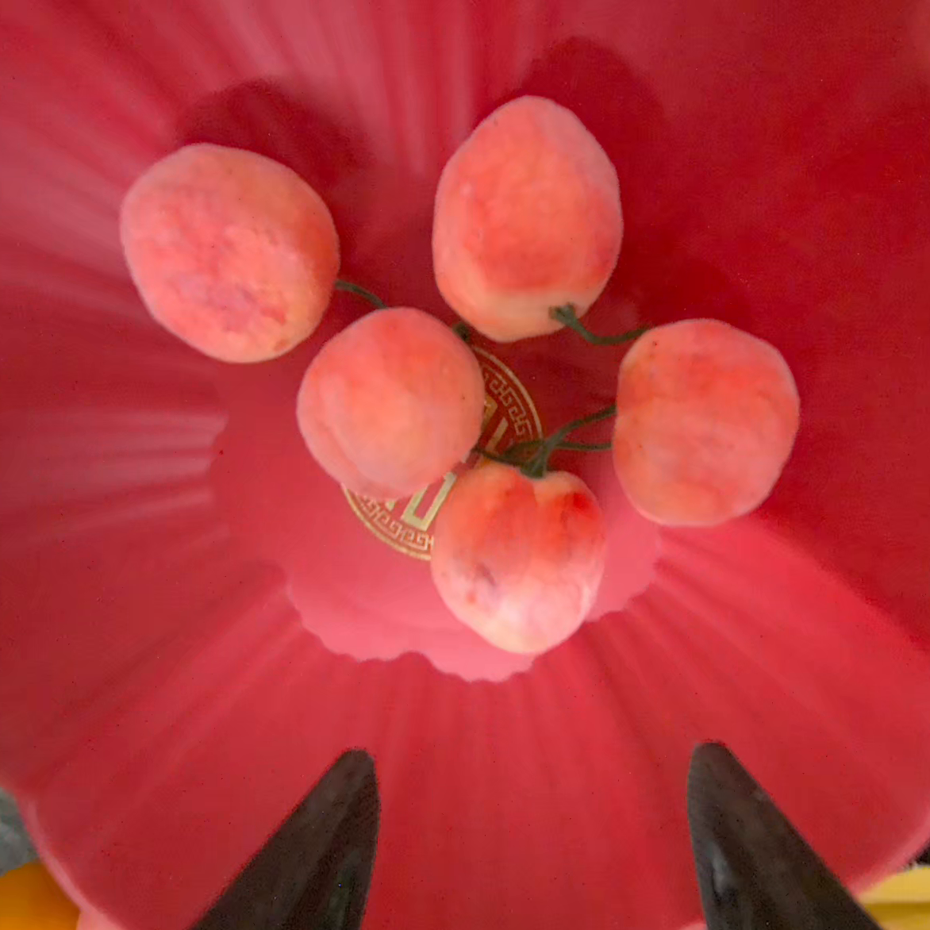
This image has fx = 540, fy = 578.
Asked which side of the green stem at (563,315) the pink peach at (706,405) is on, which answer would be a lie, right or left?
left
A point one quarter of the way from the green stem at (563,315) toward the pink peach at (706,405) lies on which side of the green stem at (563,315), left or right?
right
